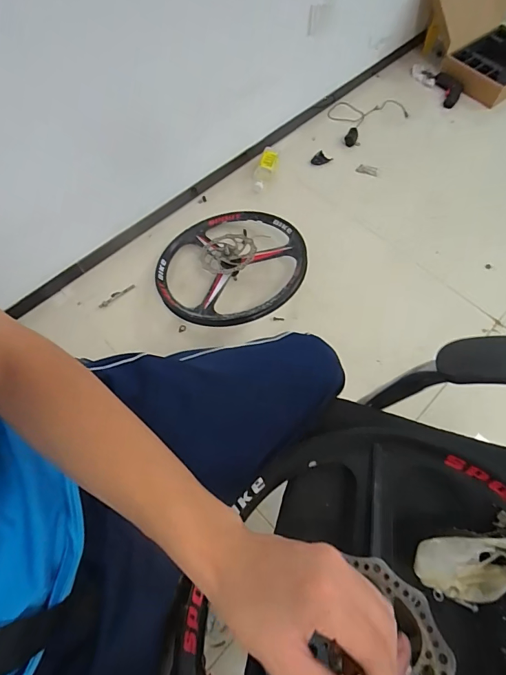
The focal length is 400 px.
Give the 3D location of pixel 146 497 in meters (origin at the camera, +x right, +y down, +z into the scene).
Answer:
(-0.077, 0.116, 0.298)

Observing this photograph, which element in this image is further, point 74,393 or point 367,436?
point 367,436

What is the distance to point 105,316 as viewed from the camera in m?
1.115

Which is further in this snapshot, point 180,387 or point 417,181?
point 417,181

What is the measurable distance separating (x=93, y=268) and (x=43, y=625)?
95.2 centimetres

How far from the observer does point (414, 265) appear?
1212mm

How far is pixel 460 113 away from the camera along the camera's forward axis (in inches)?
58.73

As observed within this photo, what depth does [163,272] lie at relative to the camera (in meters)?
1.120

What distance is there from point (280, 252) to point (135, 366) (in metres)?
0.682

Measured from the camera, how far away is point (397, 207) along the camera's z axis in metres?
1.299

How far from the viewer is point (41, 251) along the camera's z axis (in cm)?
96.5

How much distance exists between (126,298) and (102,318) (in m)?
0.086

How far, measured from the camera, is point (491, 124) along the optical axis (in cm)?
143.7

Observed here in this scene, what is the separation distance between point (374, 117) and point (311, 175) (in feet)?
1.392

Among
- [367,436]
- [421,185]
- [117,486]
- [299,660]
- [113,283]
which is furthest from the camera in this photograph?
[421,185]

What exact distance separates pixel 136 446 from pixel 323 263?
1039 millimetres

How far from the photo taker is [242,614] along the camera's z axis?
25.5 centimetres

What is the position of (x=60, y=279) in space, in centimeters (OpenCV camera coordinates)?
(-54.0, -16.6, 113.6)

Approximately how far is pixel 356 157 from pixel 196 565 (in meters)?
1.437

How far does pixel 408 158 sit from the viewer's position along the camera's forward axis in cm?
139.5

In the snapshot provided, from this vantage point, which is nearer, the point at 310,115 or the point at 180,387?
the point at 180,387

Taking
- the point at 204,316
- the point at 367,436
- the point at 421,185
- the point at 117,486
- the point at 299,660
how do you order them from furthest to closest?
the point at 421,185
the point at 204,316
the point at 367,436
the point at 117,486
the point at 299,660

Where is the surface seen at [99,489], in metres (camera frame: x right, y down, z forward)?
(-0.115, 0.113, 0.305)
